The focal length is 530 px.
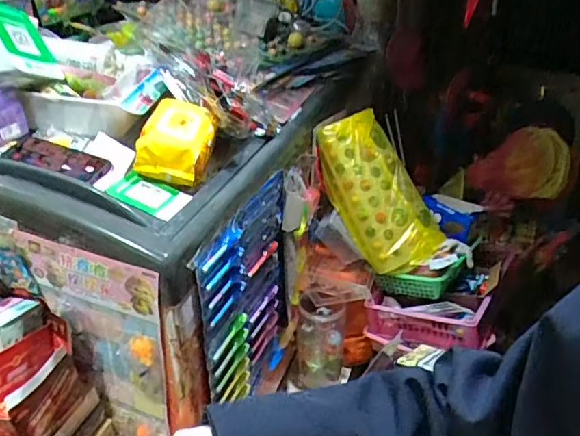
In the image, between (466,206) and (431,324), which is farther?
(466,206)

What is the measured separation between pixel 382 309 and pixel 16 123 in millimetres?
905

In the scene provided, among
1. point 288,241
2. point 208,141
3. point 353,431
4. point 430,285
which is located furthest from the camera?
point 430,285

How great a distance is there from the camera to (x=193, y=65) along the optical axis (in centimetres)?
106.2

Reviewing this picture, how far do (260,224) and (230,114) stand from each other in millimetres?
220

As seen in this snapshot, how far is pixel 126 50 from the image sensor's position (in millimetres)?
1138

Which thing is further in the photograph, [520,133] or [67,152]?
[520,133]

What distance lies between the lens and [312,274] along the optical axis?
1.337m

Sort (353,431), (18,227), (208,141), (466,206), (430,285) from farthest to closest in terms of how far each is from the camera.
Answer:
(466,206)
(430,285)
(208,141)
(18,227)
(353,431)

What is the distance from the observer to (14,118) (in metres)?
0.915

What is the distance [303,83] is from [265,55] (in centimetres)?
14.8

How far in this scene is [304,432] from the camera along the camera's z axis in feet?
1.019

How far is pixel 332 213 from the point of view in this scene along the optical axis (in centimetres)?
133.1

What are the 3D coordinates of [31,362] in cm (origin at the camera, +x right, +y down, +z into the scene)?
(-42.5, 23.7, 86.6)

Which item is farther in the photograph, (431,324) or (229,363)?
(431,324)

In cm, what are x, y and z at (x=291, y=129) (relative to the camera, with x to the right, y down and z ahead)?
(0.4, -20.6, 121.7)

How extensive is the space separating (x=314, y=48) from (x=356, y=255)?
24.98 inches

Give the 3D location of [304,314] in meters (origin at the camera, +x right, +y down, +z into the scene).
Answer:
(0.035, 0.238, 1.304)

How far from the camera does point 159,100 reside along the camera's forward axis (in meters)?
1.007

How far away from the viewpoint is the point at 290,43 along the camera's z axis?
4.875 ft

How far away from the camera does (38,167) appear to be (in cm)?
83.5

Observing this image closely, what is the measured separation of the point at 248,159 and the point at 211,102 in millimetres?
138

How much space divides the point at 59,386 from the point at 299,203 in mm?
580
